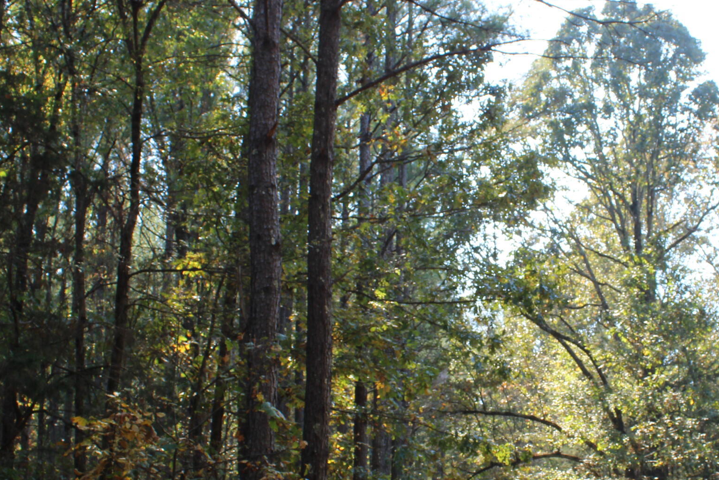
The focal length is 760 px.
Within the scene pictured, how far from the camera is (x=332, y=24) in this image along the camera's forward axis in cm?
923

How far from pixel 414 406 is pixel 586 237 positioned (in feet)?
42.0

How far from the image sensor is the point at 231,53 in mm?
13318

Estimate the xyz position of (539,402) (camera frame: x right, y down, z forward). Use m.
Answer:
(5.02, 4.52, 20.38)

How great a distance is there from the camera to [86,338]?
9.07 m

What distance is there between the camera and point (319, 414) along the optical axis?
839 centimetres

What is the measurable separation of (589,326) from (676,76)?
7.19 metres

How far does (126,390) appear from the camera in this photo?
19.9ft

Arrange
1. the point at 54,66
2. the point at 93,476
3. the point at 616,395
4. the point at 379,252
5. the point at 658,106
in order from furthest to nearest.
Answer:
the point at 658,106 → the point at 616,395 → the point at 379,252 → the point at 54,66 → the point at 93,476

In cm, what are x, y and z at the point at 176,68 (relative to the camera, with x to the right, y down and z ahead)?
(-240, -228, 1116)

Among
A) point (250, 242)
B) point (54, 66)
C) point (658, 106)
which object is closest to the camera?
point (250, 242)

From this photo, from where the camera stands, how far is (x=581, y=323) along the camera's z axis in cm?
1996

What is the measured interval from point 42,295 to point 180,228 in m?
1.81

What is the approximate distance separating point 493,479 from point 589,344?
6.11 metres

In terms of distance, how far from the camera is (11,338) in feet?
26.1

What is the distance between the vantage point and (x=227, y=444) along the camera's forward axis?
8342mm

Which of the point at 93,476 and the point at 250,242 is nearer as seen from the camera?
the point at 93,476

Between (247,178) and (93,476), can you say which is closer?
(93,476)

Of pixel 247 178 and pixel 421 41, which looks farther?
pixel 421 41

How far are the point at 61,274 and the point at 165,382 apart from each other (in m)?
1.86

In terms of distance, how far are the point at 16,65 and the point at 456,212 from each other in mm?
6207

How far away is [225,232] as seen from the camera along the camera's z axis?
30.3ft

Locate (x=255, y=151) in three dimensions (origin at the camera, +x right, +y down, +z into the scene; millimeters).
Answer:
(-999, -866, 8003)
